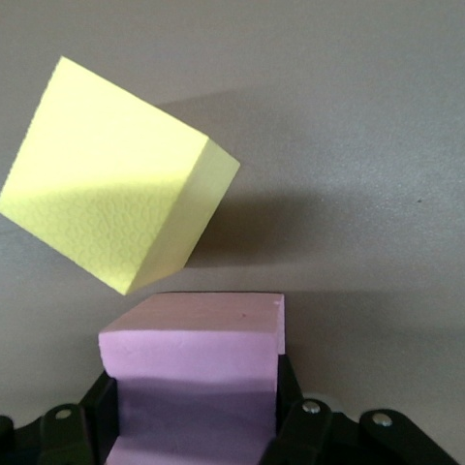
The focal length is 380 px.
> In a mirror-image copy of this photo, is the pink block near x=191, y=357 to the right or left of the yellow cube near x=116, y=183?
Left.
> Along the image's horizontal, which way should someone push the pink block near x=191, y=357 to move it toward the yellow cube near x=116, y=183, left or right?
Left.
